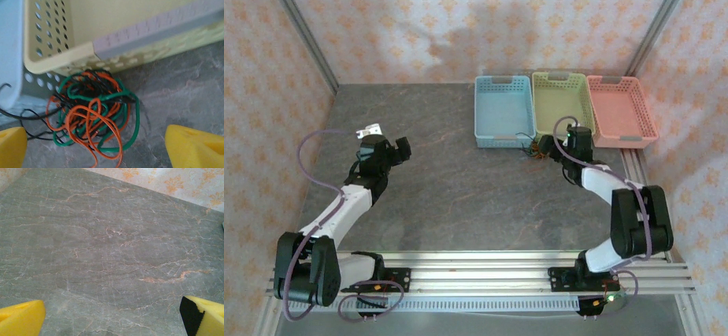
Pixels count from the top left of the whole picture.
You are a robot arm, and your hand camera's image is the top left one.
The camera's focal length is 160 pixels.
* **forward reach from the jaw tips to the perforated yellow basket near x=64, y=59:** 4cm
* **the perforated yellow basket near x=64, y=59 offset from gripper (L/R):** 2cm left
